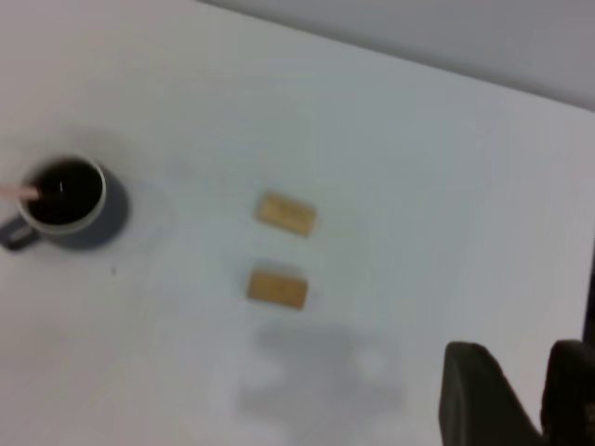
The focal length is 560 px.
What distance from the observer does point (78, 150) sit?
62.8cm

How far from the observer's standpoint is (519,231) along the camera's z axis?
26.80 inches

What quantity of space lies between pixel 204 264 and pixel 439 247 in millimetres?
272

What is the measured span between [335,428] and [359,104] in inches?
14.79

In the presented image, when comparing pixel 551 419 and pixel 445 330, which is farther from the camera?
pixel 445 330

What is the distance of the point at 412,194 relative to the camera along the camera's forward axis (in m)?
0.673

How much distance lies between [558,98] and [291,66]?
36.7cm

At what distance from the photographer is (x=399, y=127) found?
2.263 ft

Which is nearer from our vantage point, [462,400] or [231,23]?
[462,400]

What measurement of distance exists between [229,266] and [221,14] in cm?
30.9

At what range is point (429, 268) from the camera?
2.150 feet

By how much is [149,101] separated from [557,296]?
0.526 meters

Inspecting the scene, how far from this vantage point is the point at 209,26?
684 millimetres

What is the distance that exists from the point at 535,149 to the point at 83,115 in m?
0.542

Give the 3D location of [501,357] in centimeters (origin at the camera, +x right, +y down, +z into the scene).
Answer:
(23.6, 14.7, 64.4)

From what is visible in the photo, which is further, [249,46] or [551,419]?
[249,46]

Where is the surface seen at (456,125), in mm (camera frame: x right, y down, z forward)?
(203, -126, 701)

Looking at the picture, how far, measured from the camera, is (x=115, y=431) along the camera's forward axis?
57.2 centimetres

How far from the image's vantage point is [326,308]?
0.628 meters

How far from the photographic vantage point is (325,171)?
26.17 inches

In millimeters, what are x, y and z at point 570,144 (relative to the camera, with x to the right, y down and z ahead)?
(348, -105, 716)
